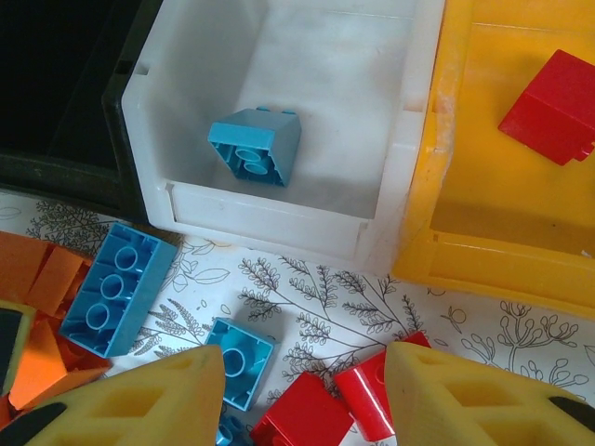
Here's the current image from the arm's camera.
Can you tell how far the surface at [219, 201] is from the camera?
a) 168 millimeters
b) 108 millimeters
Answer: a
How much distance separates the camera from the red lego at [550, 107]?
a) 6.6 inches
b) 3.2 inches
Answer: a
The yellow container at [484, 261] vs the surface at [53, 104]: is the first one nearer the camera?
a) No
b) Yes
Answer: b
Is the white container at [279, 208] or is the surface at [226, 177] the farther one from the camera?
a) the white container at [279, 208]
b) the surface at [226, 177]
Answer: b
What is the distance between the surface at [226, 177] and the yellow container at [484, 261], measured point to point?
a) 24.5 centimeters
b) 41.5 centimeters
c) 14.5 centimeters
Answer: c
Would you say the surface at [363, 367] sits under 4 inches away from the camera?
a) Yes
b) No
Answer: b
